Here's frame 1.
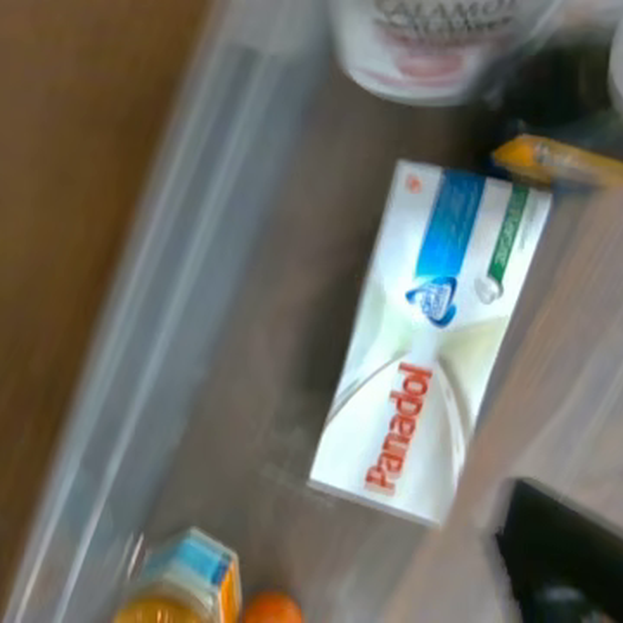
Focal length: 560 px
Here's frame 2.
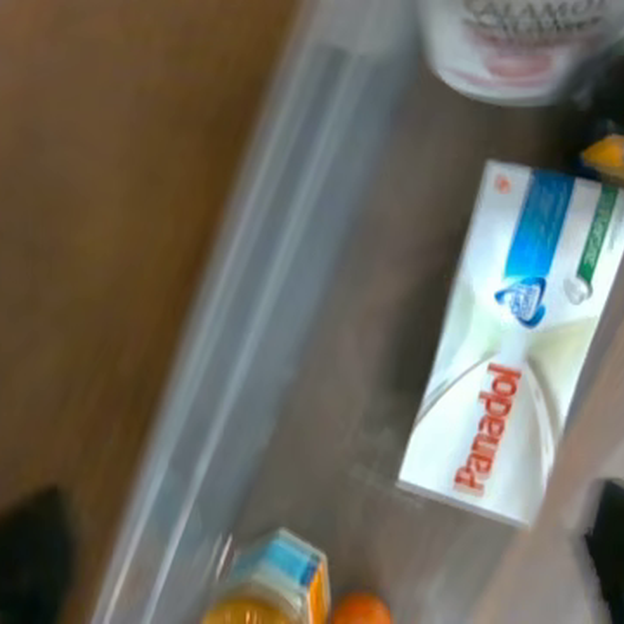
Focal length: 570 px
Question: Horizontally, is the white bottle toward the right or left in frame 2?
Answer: Right.

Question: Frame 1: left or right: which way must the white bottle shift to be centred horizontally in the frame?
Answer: Left.

